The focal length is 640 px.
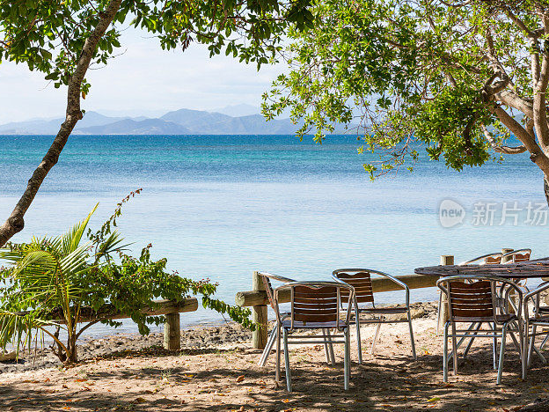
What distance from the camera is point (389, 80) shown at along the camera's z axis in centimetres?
729

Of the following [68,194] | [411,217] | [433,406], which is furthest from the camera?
[68,194]

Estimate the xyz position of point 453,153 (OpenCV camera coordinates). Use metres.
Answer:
(2.20, -0.64, 7.90)

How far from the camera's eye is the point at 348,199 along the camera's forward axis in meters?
29.6

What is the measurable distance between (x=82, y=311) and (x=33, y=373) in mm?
753

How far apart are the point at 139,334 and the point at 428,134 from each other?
15.9 ft

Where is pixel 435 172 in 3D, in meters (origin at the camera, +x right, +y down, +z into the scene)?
(12.36, -2.60, 49.48)

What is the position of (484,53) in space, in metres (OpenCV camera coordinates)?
(3.10, -2.26, 9.52)

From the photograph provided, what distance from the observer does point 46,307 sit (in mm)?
6337

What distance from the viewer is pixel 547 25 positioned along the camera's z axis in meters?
8.10

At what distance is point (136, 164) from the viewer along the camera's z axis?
176 feet

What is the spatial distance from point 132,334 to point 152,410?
4815 mm

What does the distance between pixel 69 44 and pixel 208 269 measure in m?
8.71

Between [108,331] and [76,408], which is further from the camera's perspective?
[108,331]

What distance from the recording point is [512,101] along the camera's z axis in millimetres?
9110

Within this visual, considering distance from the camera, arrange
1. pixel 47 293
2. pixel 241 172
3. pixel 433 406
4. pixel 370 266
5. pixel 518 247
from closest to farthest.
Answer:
pixel 433 406 → pixel 47 293 → pixel 370 266 → pixel 518 247 → pixel 241 172

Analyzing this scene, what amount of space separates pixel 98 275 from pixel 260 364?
1.91 metres

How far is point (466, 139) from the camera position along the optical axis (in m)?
7.70

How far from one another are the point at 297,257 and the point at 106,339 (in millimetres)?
7324

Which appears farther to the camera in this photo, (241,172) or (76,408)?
(241,172)

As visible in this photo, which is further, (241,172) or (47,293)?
(241,172)

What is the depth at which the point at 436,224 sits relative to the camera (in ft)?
72.8

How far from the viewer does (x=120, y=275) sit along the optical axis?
22.0 feet
